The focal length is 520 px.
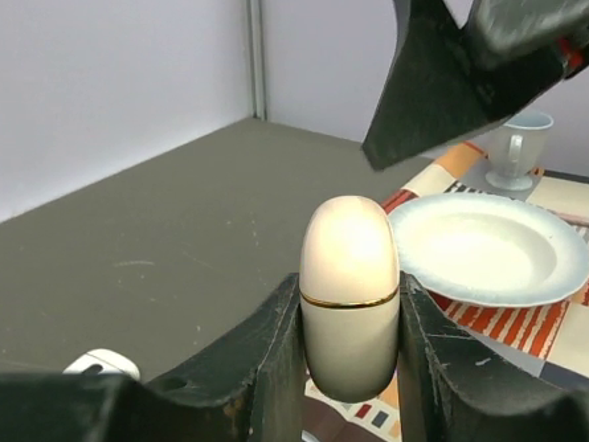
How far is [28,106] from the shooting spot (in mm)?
673

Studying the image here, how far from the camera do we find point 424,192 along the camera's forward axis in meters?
0.657

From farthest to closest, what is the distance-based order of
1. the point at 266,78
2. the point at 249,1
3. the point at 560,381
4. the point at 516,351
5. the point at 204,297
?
the point at 266,78 → the point at 249,1 → the point at 204,297 → the point at 516,351 → the point at 560,381

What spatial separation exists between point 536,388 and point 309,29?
2.935 feet

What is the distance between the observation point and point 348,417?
0.375 metres

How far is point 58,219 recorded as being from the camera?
2.162ft

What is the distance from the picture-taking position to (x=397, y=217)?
0.556 meters

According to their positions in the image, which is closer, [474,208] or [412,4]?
[412,4]

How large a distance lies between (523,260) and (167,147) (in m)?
0.594

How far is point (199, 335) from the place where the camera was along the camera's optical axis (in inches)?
18.23

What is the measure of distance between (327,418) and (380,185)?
40.0 centimetres

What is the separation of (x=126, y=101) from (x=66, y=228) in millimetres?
237

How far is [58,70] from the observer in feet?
2.265

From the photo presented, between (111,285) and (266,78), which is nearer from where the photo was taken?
(111,285)

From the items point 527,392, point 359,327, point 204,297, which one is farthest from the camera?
point 204,297

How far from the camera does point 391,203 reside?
62.4 centimetres

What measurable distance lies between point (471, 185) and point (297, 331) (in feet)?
2.069

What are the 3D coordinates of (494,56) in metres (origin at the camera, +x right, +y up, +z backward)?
(0.050, 0.042, -0.126)

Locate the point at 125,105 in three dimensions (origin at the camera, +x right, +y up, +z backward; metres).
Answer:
(-0.247, 0.170, -0.786)

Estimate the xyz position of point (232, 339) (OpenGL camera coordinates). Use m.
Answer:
(-0.011, -0.022, -0.098)

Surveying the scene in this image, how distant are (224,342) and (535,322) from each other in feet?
1.421

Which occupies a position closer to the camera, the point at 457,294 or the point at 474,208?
the point at 457,294

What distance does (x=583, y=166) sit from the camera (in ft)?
2.333
